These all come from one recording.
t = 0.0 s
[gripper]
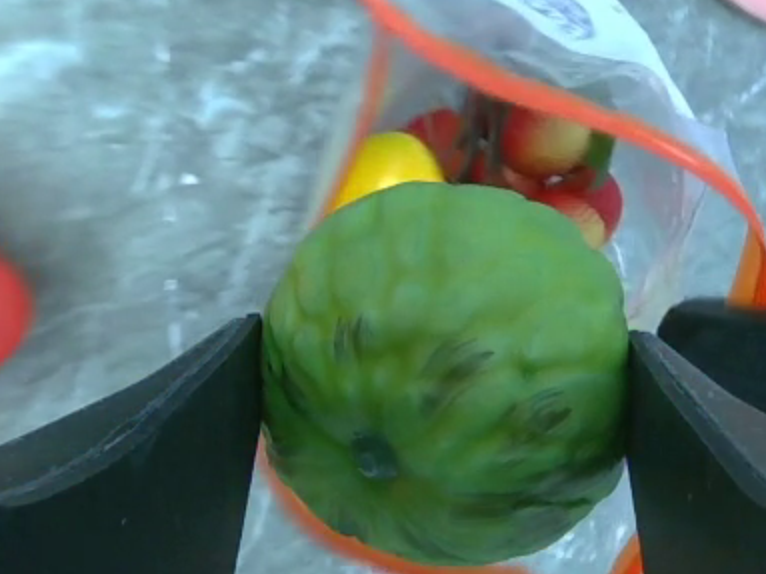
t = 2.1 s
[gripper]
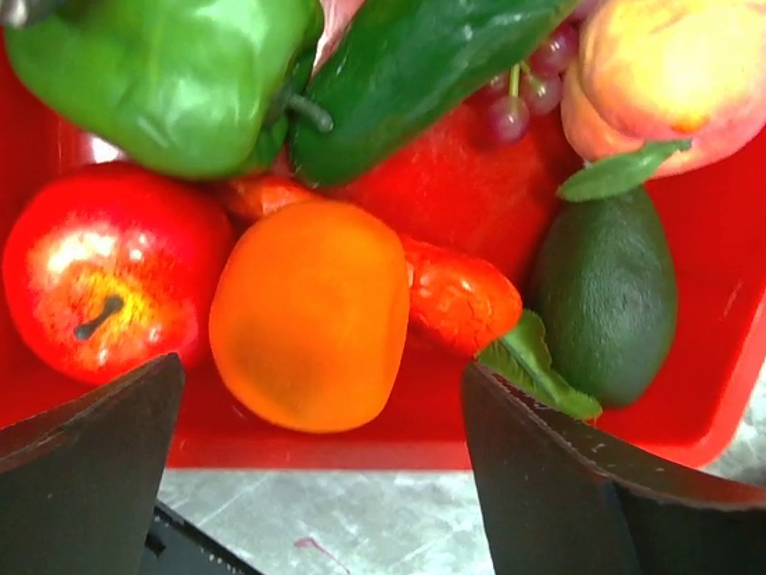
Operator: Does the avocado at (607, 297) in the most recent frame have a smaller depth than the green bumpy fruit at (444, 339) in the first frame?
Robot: No.
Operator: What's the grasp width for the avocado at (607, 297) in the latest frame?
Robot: Approx. 5.3 cm.
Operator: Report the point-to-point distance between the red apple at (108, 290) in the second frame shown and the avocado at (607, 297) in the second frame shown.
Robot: Approx. 18.0 cm.
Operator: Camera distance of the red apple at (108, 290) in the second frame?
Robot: Approx. 16.3 cm.
